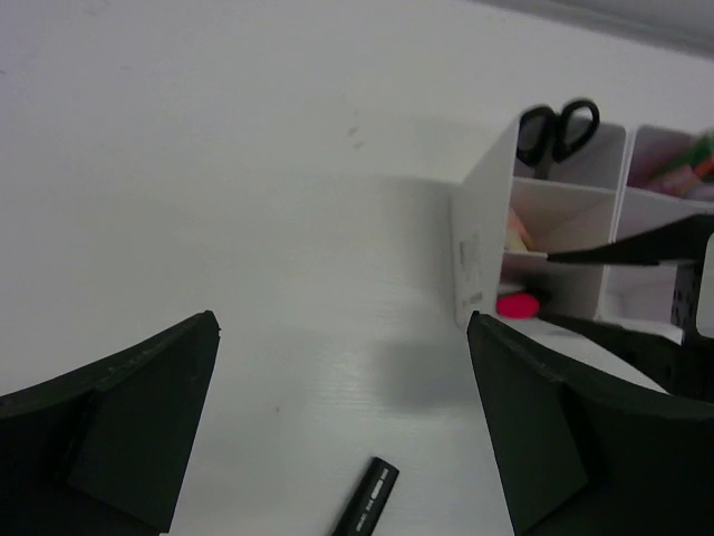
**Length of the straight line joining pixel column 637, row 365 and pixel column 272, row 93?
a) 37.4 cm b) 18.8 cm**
a)

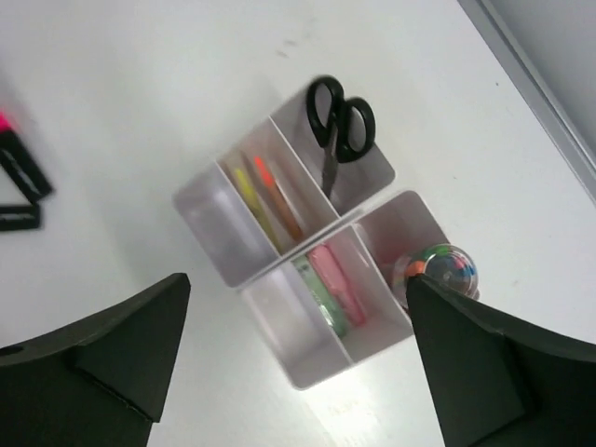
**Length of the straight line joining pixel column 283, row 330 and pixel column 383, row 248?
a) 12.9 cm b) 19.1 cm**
a)

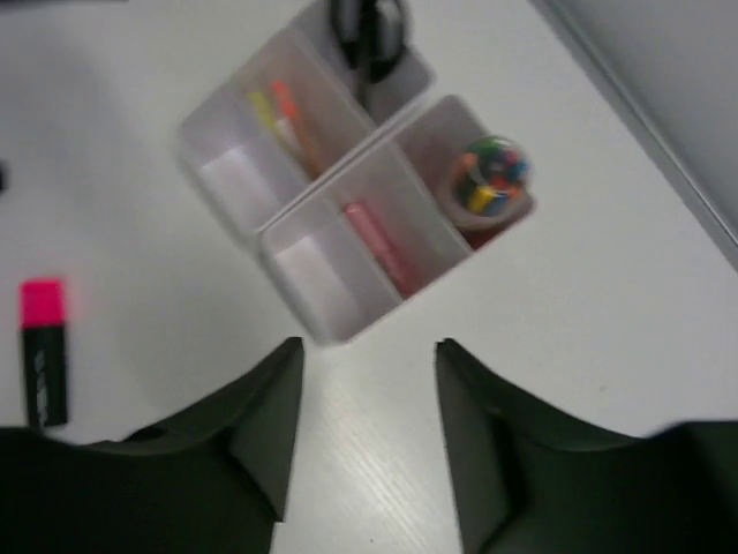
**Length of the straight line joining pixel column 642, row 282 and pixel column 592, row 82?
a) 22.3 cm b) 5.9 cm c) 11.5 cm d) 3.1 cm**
a)

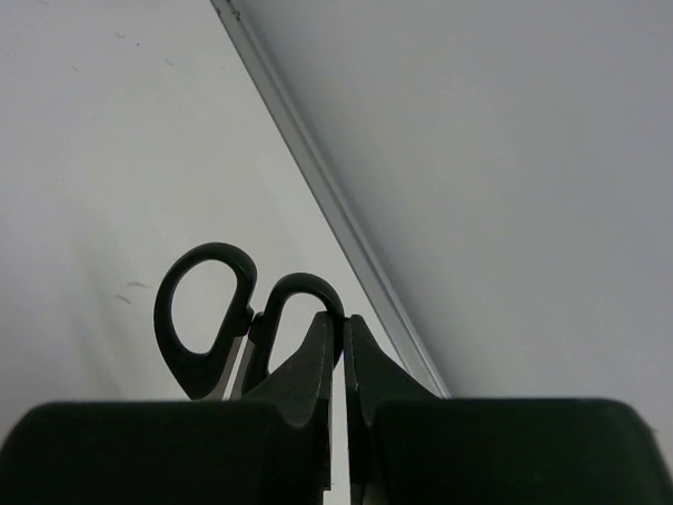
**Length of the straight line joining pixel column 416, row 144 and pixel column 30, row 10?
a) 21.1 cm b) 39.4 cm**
b)

